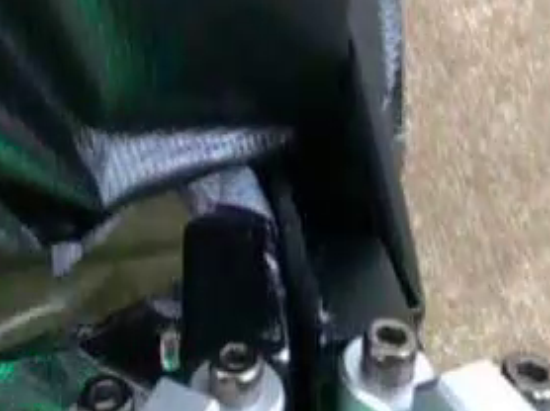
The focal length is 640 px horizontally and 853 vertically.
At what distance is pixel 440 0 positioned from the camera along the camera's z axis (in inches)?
16.10

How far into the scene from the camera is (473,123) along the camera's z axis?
386 millimetres

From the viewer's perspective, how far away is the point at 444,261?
36.9 cm

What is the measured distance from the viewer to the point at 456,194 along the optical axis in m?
0.378

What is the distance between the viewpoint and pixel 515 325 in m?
0.353
